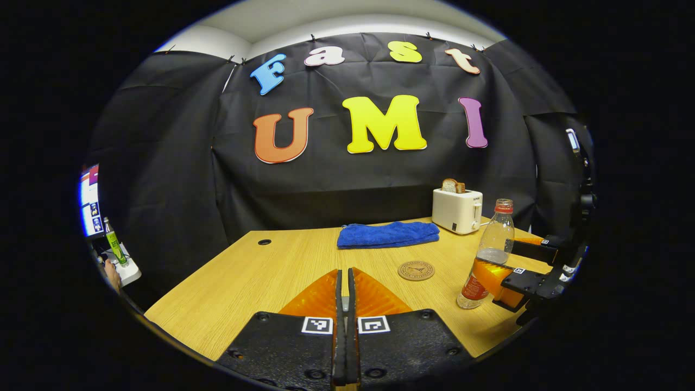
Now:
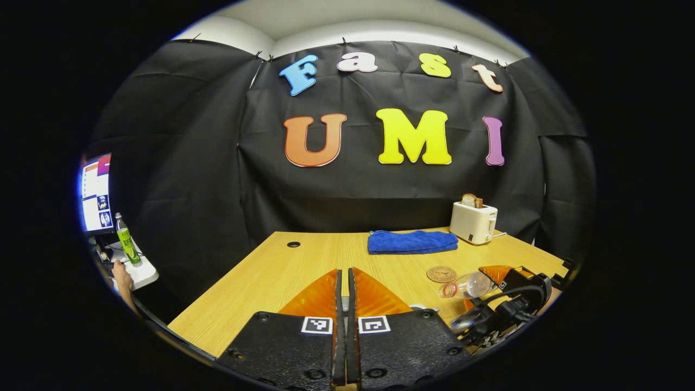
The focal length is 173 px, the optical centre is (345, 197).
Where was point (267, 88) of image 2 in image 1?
[239, 90]
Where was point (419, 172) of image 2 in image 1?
[393, 159]
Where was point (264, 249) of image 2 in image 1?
[235, 248]
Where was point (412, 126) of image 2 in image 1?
[381, 112]
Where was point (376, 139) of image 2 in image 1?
[343, 129]
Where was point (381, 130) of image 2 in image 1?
[348, 119]
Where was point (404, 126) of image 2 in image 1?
[372, 113]
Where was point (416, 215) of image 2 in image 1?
[393, 205]
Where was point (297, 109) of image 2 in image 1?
[266, 108]
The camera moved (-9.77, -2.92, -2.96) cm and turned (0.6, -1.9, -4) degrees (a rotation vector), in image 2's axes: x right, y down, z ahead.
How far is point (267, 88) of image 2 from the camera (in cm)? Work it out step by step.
In image 1: (239, 90)
Lens distortion: too large to triangulate
Depth ≈ 73.7 cm
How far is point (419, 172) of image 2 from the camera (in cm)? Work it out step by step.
In image 1: (393, 159)
Lens distortion: too large to triangulate
Depth ≈ 70.1 cm
